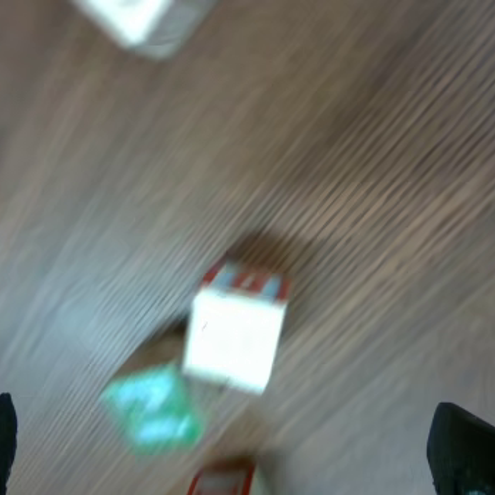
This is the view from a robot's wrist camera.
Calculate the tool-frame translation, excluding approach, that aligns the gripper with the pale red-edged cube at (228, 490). Right: 0.2 centimetres; down: 9.4 centimetres.
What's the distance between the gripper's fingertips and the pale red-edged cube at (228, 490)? Roughly 11.1 centimetres.
